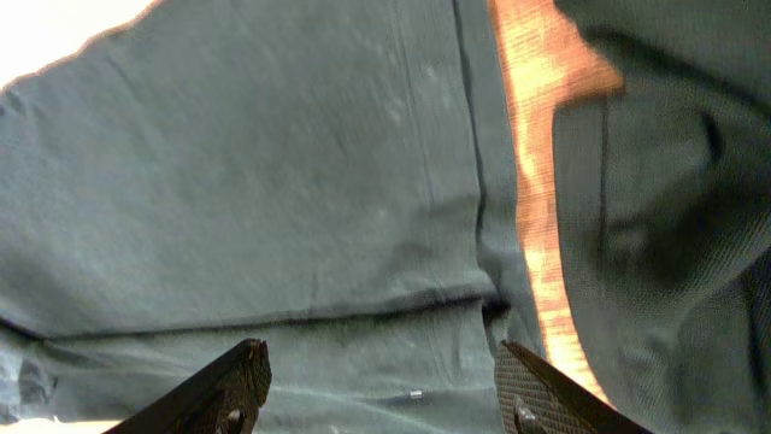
**How far does the hand have to reach forward to get level with the fabric at column 663, row 151? [centimetres]**
4.2 cm.

**Need to align with the fabric at column 663, row 151: what's my horizontal and vertical correction? [centimetres]**
8.4 cm right, 4.1 cm up.

